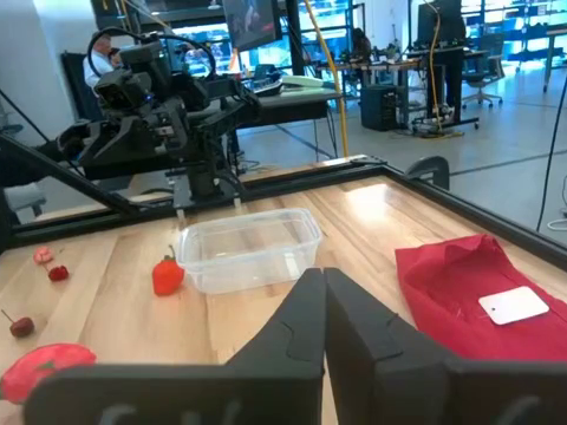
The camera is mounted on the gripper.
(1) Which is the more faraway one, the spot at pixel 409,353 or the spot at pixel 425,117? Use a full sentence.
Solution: Looking at the spot at pixel 409,353 and the spot at pixel 425,117, the one further back is the spot at pixel 425,117.
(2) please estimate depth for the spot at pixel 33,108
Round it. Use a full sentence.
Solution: Seen from the camera, the spot at pixel 33,108 lies at a depth of 4.83 metres.
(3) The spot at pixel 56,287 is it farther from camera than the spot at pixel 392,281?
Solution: yes
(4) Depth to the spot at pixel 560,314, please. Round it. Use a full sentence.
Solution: The range from the camera to the spot at pixel 560,314 is 0.33 metres.
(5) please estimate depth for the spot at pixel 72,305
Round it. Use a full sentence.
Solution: Seen from the camera, the spot at pixel 72,305 lies at a depth of 0.48 metres.
